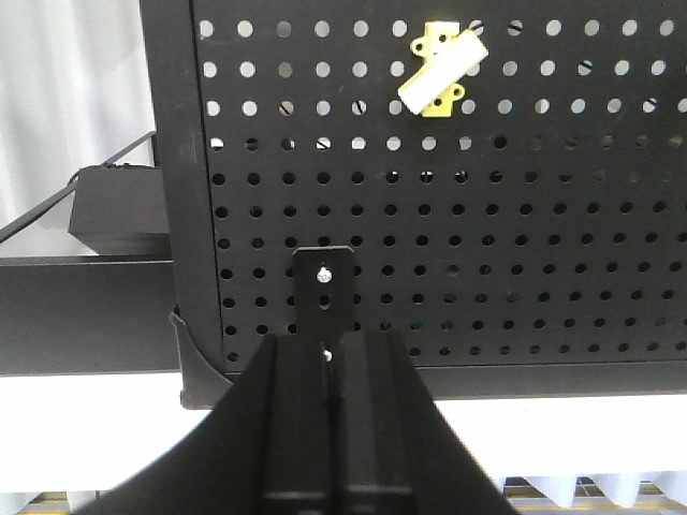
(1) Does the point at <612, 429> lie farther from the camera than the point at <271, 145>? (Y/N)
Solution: Y
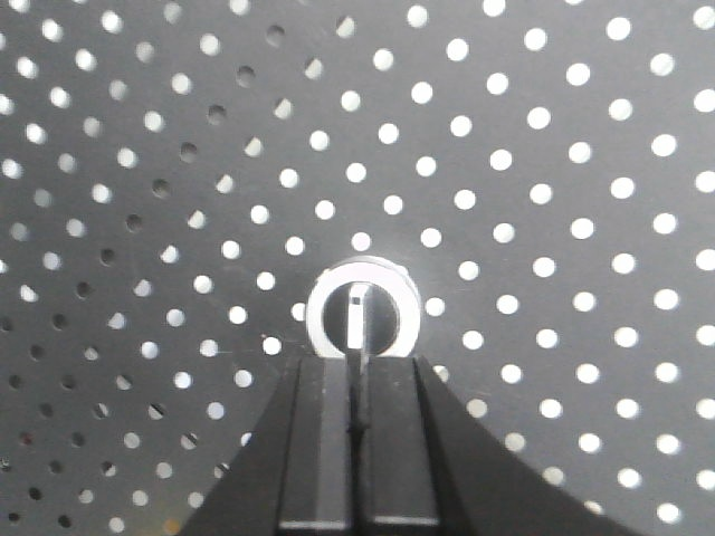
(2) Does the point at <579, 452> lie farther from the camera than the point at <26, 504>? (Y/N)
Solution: N
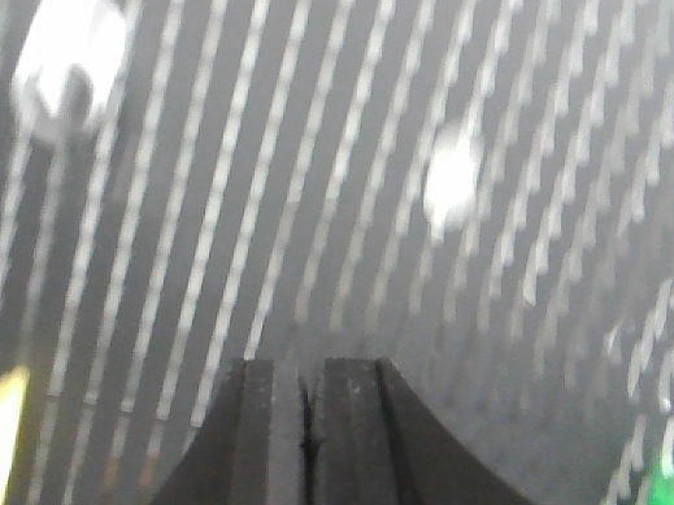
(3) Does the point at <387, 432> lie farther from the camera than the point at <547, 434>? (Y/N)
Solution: N
